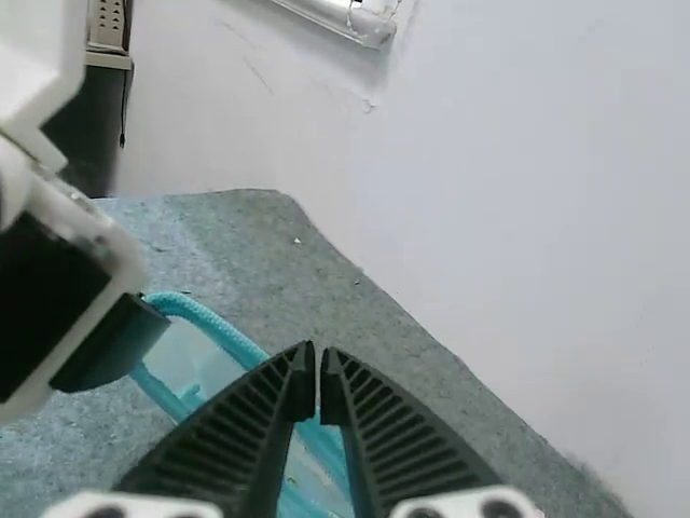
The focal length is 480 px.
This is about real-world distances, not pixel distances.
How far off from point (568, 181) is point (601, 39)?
11.0cm

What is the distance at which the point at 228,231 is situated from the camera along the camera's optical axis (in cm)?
51.6

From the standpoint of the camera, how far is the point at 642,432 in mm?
395

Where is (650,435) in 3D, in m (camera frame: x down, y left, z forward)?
(0.140, -0.237, 0.391)

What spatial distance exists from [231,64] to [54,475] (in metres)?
0.628

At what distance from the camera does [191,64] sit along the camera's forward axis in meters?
0.835

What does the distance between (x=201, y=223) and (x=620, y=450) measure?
443mm

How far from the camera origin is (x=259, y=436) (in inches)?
3.69

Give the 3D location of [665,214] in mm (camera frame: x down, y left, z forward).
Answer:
(-34, -228, 359)

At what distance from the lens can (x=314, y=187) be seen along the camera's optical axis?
64.7 centimetres

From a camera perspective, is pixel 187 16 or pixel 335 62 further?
pixel 187 16

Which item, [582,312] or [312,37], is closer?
[582,312]

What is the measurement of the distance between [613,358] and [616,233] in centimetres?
10.4

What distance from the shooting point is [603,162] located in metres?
0.385

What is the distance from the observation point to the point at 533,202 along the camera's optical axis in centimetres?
43.3

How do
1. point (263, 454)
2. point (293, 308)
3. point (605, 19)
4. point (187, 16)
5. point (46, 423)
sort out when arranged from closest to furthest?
point (263, 454), point (46, 423), point (605, 19), point (293, 308), point (187, 16)

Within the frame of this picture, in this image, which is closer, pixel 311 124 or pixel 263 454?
pixel 263 454

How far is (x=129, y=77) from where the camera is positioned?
3.370ft

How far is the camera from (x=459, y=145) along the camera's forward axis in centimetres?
47.7

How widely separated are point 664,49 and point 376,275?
0.353 meters

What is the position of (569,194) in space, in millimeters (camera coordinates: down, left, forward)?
(-55, -180, 409)

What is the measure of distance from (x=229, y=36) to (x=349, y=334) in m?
0.527

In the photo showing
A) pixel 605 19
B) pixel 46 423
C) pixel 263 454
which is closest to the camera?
pixel 263 454
